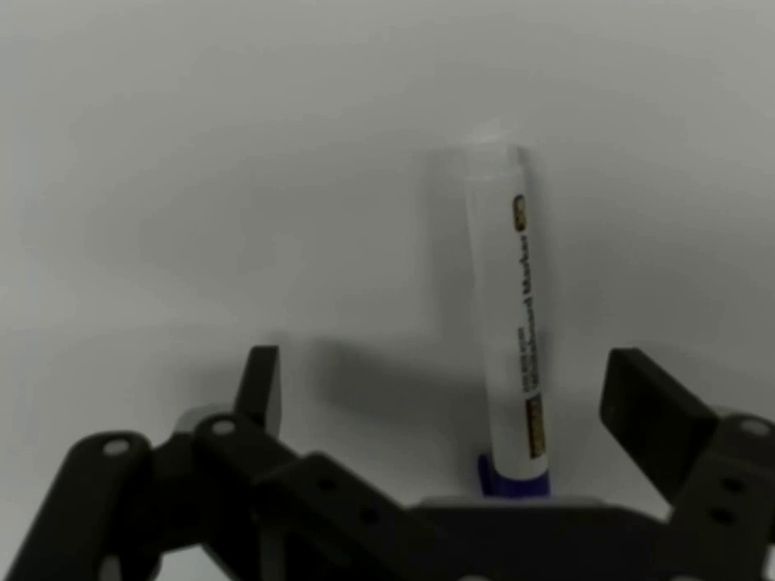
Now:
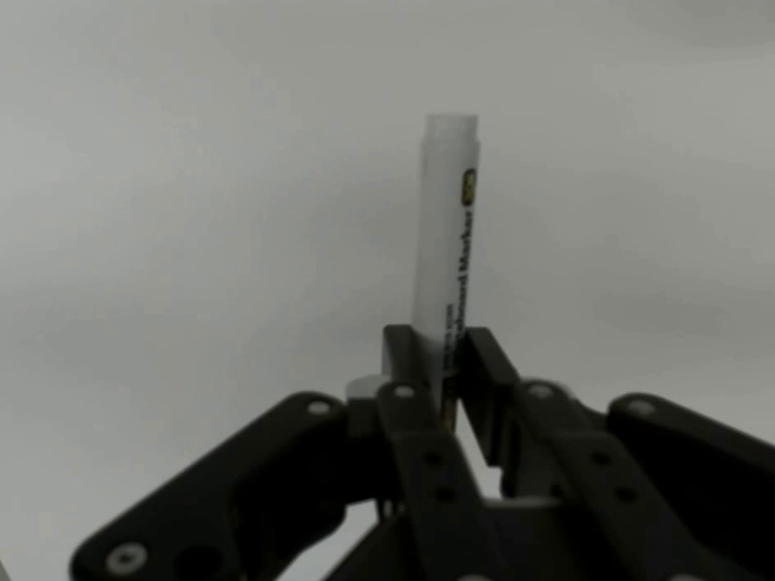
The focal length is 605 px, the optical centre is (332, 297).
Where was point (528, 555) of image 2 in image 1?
on the gripper
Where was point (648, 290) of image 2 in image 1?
out of view
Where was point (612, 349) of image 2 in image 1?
out of view
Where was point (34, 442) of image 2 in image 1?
out of view
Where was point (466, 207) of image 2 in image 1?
moved
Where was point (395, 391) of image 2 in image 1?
on the gripper
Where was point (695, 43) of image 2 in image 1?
out of view
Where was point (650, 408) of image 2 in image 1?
on the gripper
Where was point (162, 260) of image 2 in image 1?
out of view
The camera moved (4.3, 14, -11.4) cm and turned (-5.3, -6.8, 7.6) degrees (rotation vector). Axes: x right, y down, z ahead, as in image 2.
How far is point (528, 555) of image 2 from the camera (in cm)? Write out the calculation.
In image 1: it moves with the camera, so can't triangulate
Depth ≈ 8.6 cm
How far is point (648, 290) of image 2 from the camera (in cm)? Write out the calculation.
In image 1: out of view, so can't triangulate
Depth ≈ 34.1 cm
